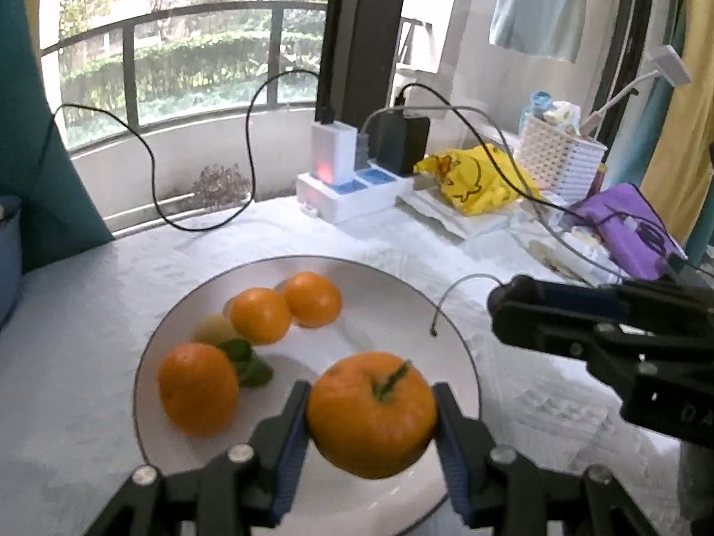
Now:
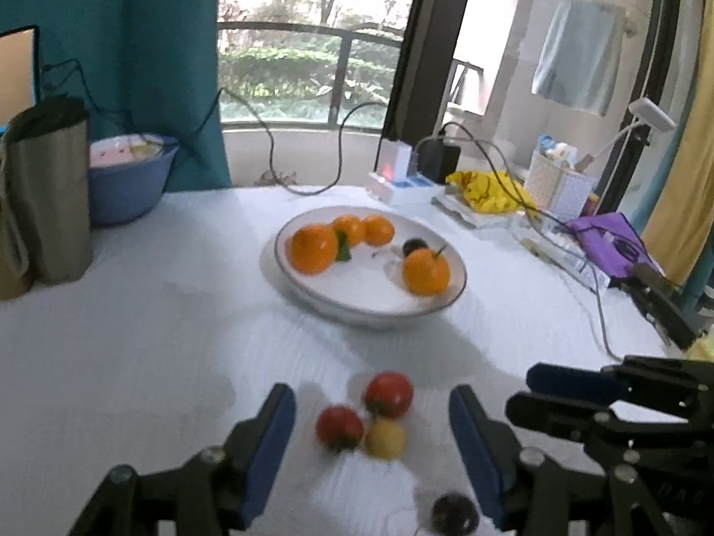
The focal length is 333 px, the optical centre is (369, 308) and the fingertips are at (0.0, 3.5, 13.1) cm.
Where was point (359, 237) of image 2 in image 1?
[280, 326]
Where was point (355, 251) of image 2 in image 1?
[278, 347]
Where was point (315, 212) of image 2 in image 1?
[209, 287]
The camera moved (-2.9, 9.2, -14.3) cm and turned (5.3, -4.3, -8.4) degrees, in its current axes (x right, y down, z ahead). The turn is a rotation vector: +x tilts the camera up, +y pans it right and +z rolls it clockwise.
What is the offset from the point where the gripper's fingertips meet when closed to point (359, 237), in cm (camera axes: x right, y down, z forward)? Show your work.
Same point in image 1: (280, 326)
Lens distortion: small
With the camera's turn undone = (280, 326) rotated by (-5.3, 4.3, 8.4) degrees = (302, 345)
Disparity in y = 345 − 237 = 108 px
Pixels from centre = 345 − 308 = 37 px
Depth = (focal length × move down − pixels from centre × move ahead) / disparity = (333 × 9.2 − 37 × (-14.3)) / 108 = (3063.6 − (-529.1)) / 108 = 3592.7 / 108 = 33.3 cm
Right of the camera = (x − centre x) × depth / focal length = (359 − 369) × 33.3 / 333 = -1.0 cm
Down from the camera = (y − centre y) × depth / focal length = (237 − 308) × 33.3 / 333 = -7.1 cm
From the fingertips = (right, down, depth) − fingertips = (-1.0, -7.1, 33.3) − (0.0, 3.5, 13.1) = (-1.0, -10.6, 20.2) cm
Between the fingers? no
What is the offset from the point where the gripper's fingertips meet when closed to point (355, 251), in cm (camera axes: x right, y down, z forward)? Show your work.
Same point in image 1: (278, 347)
Lens distortion: small
With the camera's turn undone = (278, 347) rotated by (-5.3, 4.3, 8.4) degrees = (296, 366)
Disparity in y = 366 − 251 = 115 px
Pixels from centre = 366 − 308 = 58 px
Depth = (focal length × move down − pixels from centre × move ahead) / disparity = (333 × 9.2 − 58 × (-14.3)) / 115 = (3063.6 − (-829.4)) / 115 = 3893 / 115 = 33.9 cm
Right of the camera = (x − centre x) × depth / focal length = (355 − 369) × 33.9 / 333 = -1.4 cm
Down from the camera = (y − centre y) × depth / focal length = (251 − 308) × 33.9 / 333 = -5.8 cm
From the fingertips = (right, down, depth) − fingertips = (-1.4, -5.8, 33.9) − (0.0, 3.5, 13.1) = (-1.4, -9.3, 20.8) cm
Between the fingers? no
